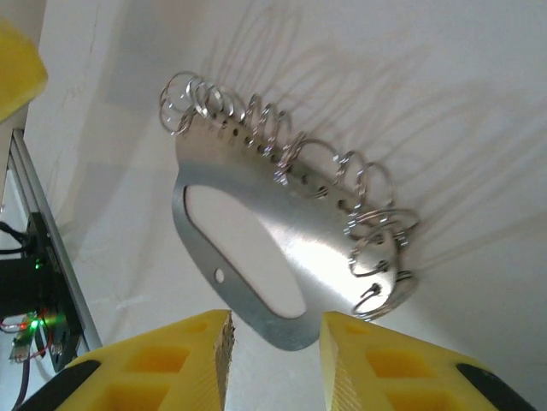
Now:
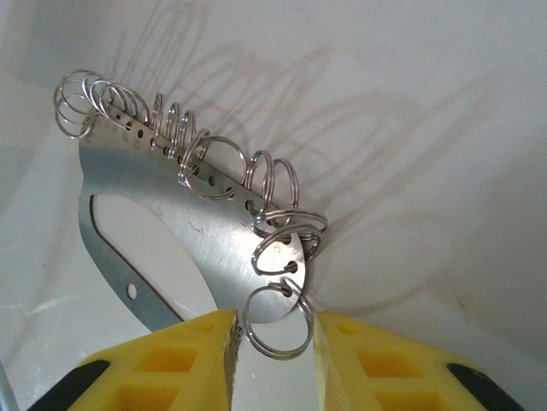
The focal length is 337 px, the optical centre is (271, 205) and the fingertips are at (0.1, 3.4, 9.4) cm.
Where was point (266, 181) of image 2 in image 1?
[359, 183]
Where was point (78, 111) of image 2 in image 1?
[177, 110]
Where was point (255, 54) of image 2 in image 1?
[347, 52]
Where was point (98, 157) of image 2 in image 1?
[193, 151]
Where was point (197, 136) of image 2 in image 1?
[294, 139]
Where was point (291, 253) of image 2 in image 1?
[383, 253]
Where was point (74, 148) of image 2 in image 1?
[171, 144]
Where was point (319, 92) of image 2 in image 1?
[413, 88]
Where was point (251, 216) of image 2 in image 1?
[344, 214]
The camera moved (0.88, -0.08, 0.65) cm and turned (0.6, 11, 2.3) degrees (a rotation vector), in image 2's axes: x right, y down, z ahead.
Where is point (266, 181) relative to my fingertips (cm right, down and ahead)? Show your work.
Same point in image 1: (359, 183)
Lens distortion: small
With the camera's turn undone = (359, 183) rotated by (-0.6, -11, -2.3) degrees = (292, 185)
Parallax in x = 292 − 266 = 26 px
Pixels from centre = 292 − 271 = 21 px
Depth = (focal length × move right − pixels from centre × move ahead) ÷ parallax = (337 × 0.88 − 21 × 0.65) ÷ 26 = (296.56 − 13.65) ÷ 26 = 282.91 ÷ 26 = 10.9 cm
Right of the camera = (x − centre x) × depth ÷ focal length = (266 − 271) × 10.9 ÷ 337 = -0.2 cm
Down from the camera = (y − centre y) × depth ÷ focal length = (181 − 205) × 10.9 ÷ 337 = -0.8 cm
Offset = (right, down, depth) − fingertips = (-0.2, -0.8, 10.9) − (0.1, 3.4, 9.4) = (-0.3, -4.2, 1.5) cm
Would closing now pinch that exact spot? no
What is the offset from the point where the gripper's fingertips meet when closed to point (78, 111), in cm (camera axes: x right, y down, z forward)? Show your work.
Same point in image 1: (177, 110)
Lens distortion: small, but the shift is too small to rely on once the turn is undone
Estimated depth ≈ 17.8 cm
Right of the camera = (x − centre x) × depth ÷ focal length = (78 − 271) × 17.8 ÷ 337 = -10.2 cm
Down from the camera = (y − centre y) × depth ÷ focal length = (111 − 205) × 17.8 ÷ 337 = -5.0 cm
Offset = (right, down, depth) − fingertips = (-10.2, -5.0, 17.8) − (0.1, 3.4, 9.4) = (-10.3, -8.4, 8.4) cm
Would closing now pinch that exact spot? no
